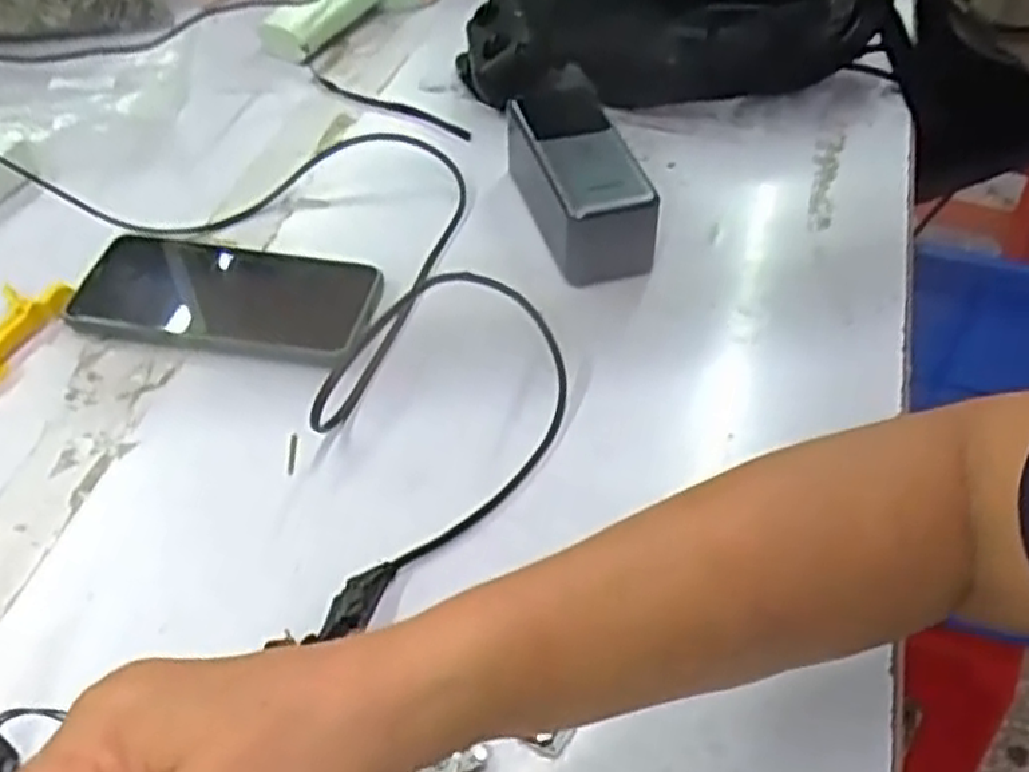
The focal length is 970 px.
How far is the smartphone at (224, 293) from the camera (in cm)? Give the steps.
Edges: (81, 281), (370, 317)
Physical size across the view: about 15.9 cm
Size in the image = sqrt((370 - 81)^2 + (317 - 281)^2) = 291 px
Depth = focal length * physical size / size in the image = 970 * 15.9 / 291 = 53.0 cm
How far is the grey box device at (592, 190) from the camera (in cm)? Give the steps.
Edges: (542, 78), (645, 275)
Physical size across the view: about 13.0 cm
Size in the image = sqrt((645 - 542)^2 + (275 - 78)^2) = 222 px
Depth = focal length * physical size / size in the image = 970 * 13.0 / 222 = 56.8 cm
